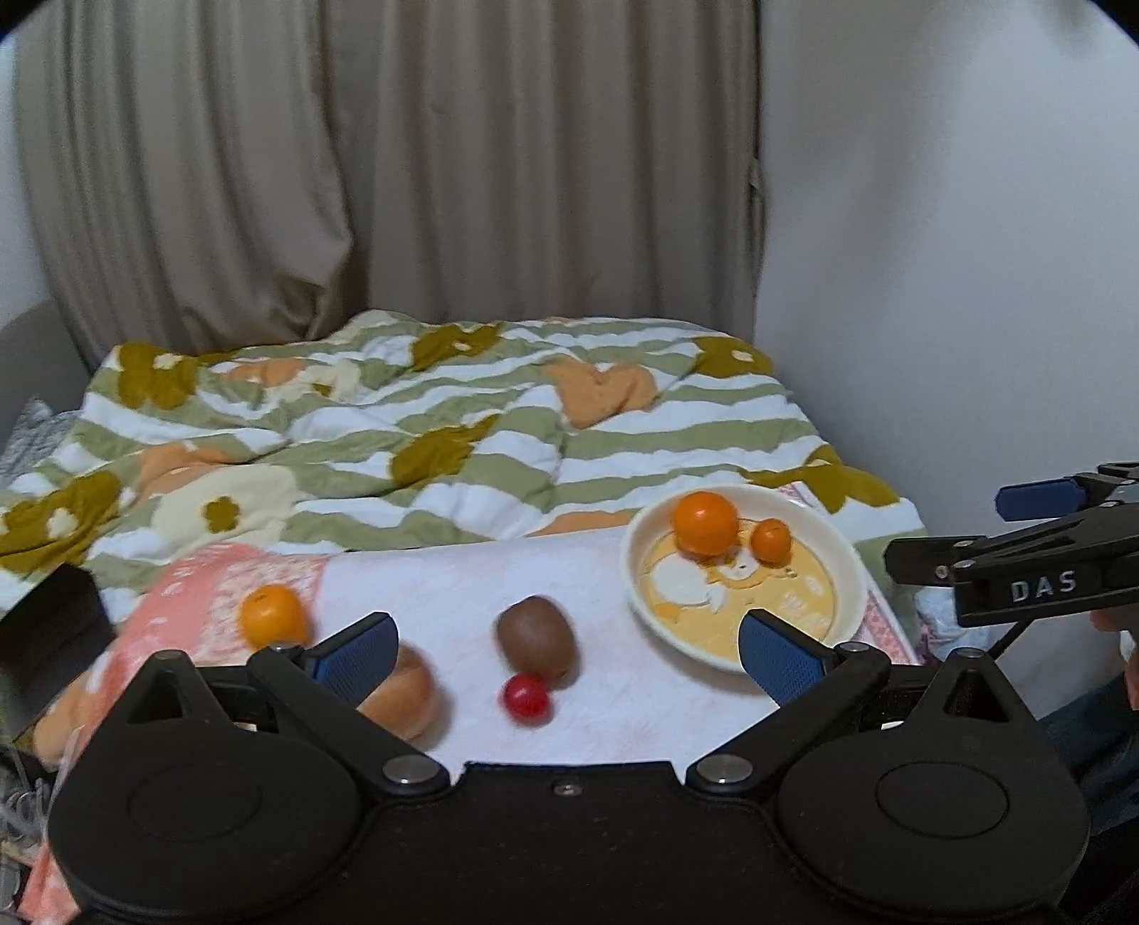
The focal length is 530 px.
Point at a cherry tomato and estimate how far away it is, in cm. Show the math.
Location: (524, 695)
Edge pixels: (502, 699), (549, 699)
Size in the image = 549 - 502 = 47 px
Physical size ≈ 3.0 cm
Depth = focal length * physical size / size in the image = 530 * 3.0 / 47 = 33.8 cm
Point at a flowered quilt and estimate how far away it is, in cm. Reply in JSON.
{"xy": [393, 432], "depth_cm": 91.6}
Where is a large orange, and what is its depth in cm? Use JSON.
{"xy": [270, 615], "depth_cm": 34.4}
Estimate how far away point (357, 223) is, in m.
1.195
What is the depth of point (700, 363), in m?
1.122
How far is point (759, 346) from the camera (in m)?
1.400
